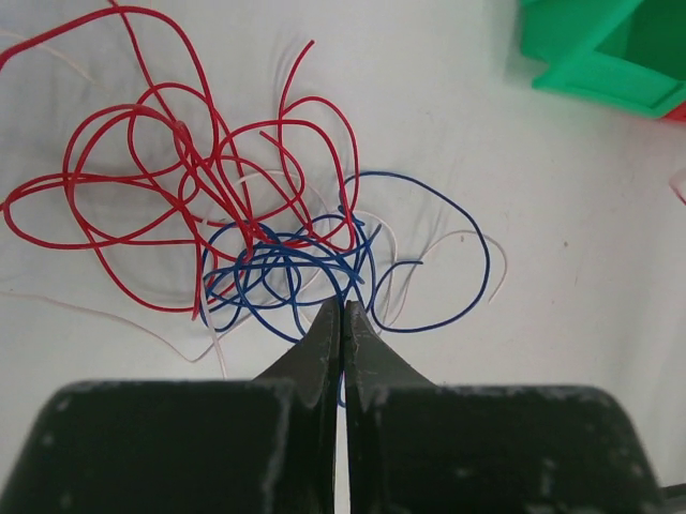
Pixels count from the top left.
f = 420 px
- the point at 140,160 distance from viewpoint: 177 mm.
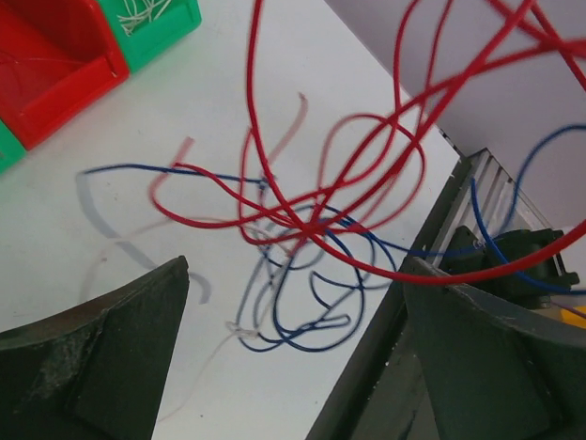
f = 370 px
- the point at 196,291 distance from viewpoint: 338 mm.
